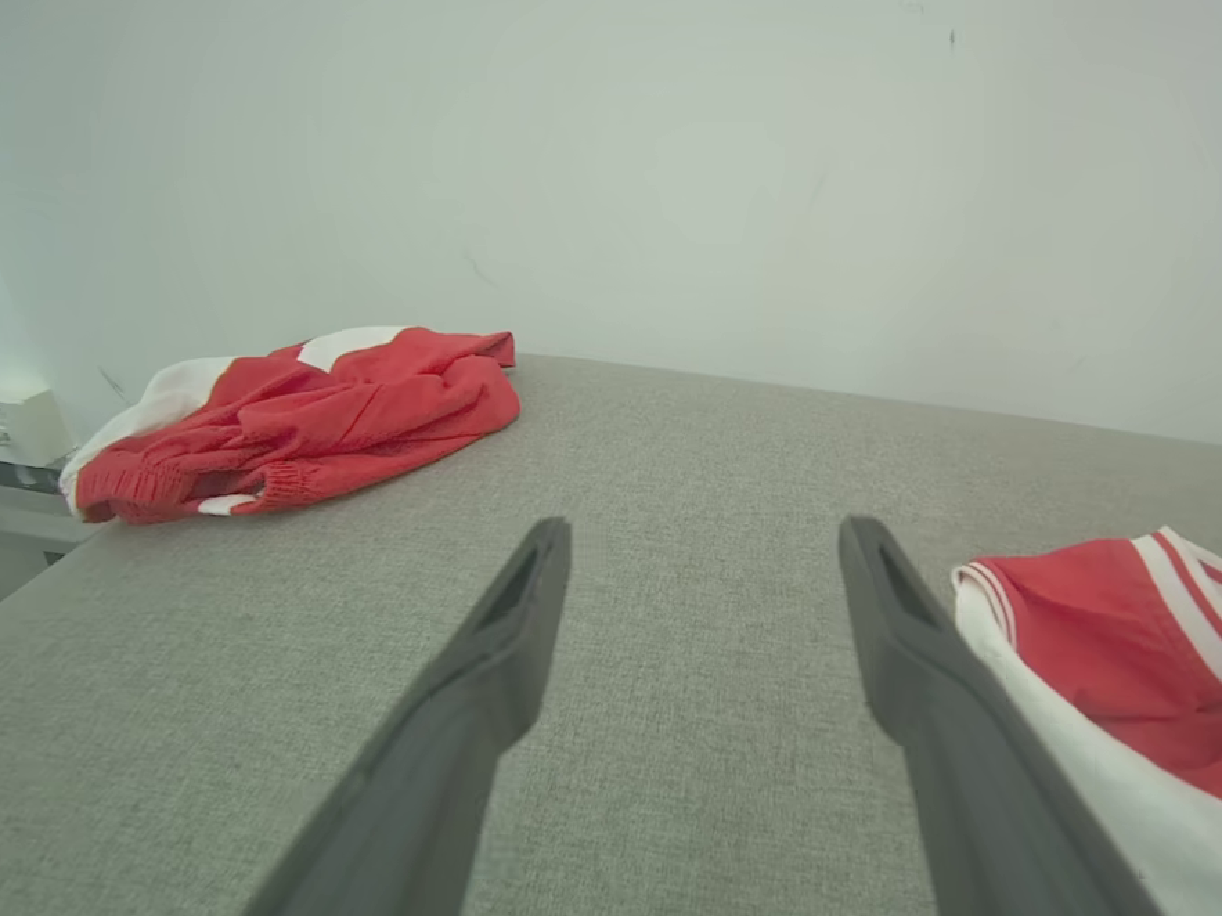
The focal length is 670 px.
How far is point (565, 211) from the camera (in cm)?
59.5
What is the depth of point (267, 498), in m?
0.284
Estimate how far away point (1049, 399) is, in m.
0.632
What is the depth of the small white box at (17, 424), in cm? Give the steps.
Physical span ≈ 9.6 cm
Edge pixels: (3, 384), (33, 466)
Span in pixels = √((33 − 3)² + (466 − 384)²) = 87 px
Distance from the camera = focal length × physical span ÷ span in pixels = 670 × 9.6 ÷ 87 = 73.9 cm
